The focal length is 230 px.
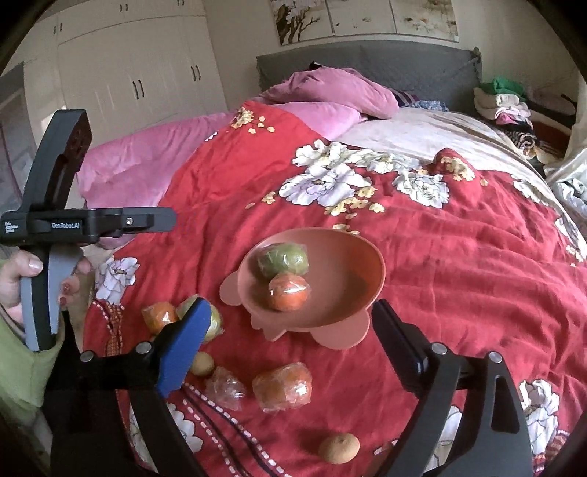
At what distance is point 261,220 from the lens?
32.6cm

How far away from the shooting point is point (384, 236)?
0.847 feet

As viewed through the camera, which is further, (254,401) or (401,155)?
(401,155)

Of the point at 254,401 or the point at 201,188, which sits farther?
the point at 201,188

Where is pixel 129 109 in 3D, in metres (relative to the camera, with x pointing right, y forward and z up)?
(-1.570, 1.486, 1.289)

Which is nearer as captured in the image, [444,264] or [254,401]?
[254,401]

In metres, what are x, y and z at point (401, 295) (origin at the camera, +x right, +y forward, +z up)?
(0.105, 0.192, -0.051)

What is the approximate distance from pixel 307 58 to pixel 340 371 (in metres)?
2.280

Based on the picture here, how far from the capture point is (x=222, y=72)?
7.054 feet

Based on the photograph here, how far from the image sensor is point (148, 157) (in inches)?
16.85

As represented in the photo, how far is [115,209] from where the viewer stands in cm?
11.5

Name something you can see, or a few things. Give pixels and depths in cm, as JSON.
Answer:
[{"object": "wrapped green fruit", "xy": [282, 259], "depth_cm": 22.9}, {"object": "pink bowl", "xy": [370, 257], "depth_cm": 22.0}, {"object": "wrapped orange", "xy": [288, 292], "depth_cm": 19.7}]

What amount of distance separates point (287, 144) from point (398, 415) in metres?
0.524

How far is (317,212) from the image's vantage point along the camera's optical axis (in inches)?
12.68

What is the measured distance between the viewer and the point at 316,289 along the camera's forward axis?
225mm

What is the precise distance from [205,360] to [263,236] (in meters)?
0.178

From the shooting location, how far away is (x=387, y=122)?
2.721 feet

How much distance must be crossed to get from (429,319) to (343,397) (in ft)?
0.326
